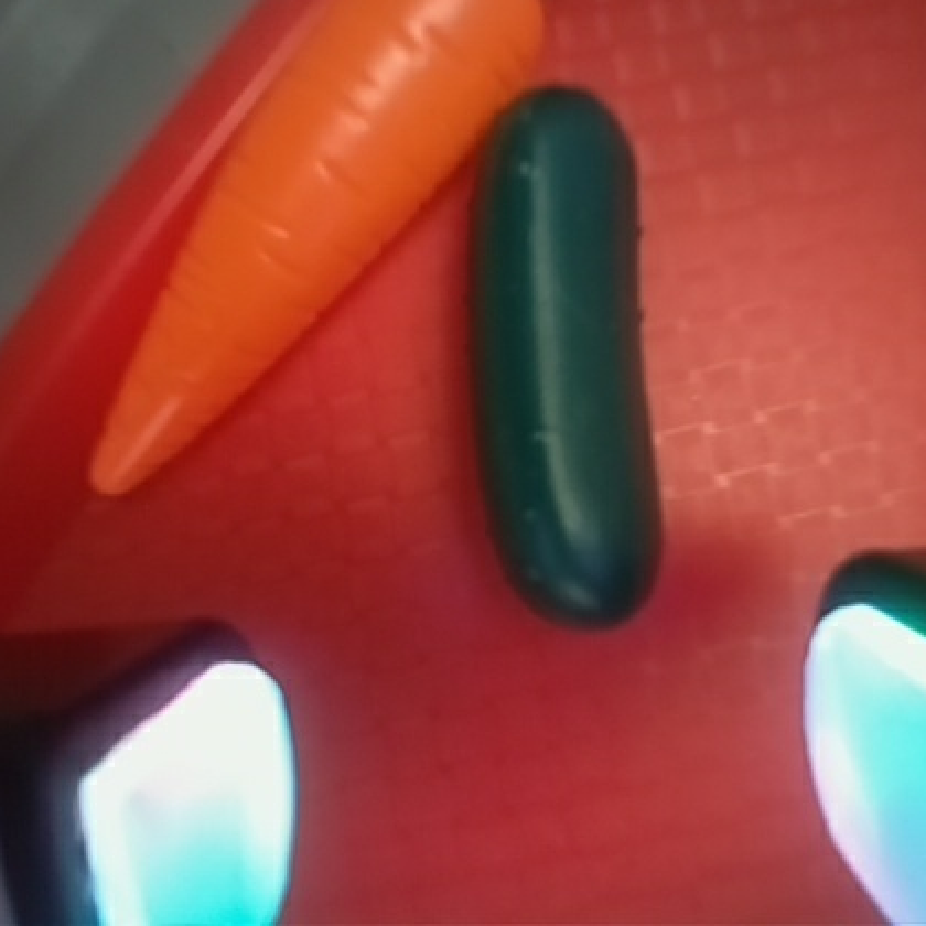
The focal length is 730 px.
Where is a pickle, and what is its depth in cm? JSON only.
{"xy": [563, 360], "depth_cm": 9.2}
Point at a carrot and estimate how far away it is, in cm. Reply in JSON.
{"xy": [320, 192], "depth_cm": 9.6}
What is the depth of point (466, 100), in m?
0.100
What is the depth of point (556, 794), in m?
0.106
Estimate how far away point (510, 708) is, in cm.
10.7
